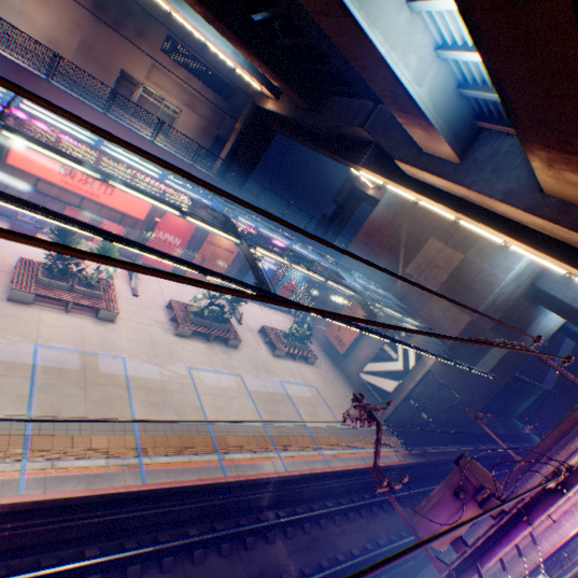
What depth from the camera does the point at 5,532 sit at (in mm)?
8304

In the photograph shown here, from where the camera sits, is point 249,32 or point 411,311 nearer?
point 249,32

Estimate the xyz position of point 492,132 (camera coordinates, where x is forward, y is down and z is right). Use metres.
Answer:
(12.79, -5.83, 7.62)

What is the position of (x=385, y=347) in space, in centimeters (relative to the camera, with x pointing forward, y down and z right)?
(2388, 407, 676)

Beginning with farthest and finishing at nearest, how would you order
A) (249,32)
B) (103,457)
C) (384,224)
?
(384,224) > (249,32) > (103,457)

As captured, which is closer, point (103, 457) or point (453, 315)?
point (103, 457)

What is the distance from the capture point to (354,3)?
8.66 metres

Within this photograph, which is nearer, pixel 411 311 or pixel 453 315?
pixel 453 315

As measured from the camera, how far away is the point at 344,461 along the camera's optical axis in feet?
56.3

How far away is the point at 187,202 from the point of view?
17.0 meters

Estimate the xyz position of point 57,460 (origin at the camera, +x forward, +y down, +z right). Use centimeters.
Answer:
(954, 471, -634)

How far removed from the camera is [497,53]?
265 inches

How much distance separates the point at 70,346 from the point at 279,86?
18183mm

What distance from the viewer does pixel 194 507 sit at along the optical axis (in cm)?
1169

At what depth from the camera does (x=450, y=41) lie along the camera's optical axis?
9.97 m

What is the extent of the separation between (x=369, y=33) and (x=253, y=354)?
16525 millimetres

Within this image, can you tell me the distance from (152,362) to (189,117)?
104 ft

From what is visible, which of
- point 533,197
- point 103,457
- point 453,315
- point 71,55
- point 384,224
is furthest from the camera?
point 71,55

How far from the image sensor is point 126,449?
1095 cm

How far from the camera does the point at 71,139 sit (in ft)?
56.6

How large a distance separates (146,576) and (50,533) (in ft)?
9.28

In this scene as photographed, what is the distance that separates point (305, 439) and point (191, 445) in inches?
247

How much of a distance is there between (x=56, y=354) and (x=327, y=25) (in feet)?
46.2
